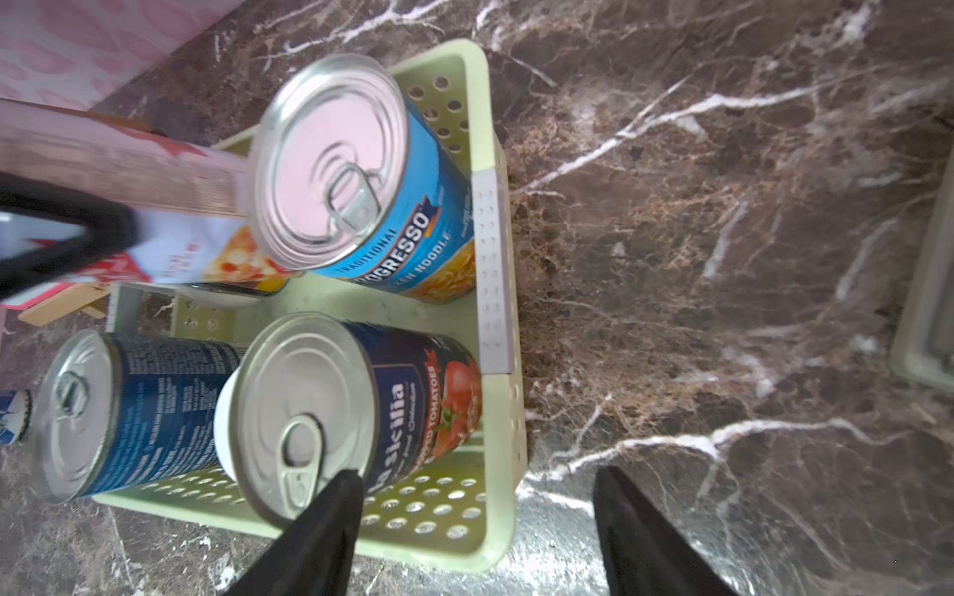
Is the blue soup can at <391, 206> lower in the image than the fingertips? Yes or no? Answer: No.
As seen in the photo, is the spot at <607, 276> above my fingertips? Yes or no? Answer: Yes.
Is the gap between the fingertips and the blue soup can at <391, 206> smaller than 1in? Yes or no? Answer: No.
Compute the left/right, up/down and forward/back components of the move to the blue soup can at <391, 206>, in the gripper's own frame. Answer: Left by 1.2in, then up by 2.4in, then forward by 2.4in.
